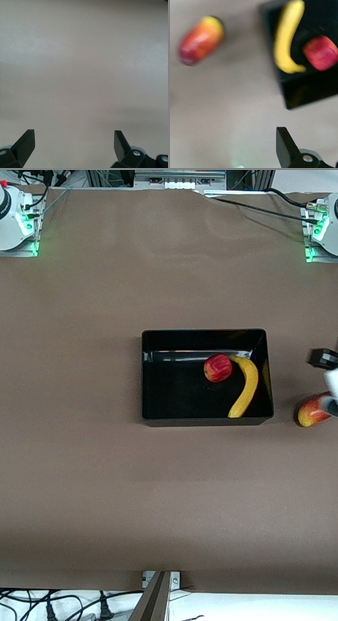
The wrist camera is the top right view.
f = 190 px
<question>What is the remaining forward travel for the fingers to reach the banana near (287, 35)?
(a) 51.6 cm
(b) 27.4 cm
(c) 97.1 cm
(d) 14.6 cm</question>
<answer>(b) 27.4 cm</answer>
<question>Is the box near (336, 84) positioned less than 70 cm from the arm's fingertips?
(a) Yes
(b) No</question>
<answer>(a) Yes</answer>
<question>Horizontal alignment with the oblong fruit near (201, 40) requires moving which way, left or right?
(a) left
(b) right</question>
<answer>(a) left</answer>
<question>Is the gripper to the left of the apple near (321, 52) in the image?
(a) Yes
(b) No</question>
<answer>(a) Yes</answer>
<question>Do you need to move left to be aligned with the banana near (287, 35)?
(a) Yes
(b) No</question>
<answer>(b) No</answer>
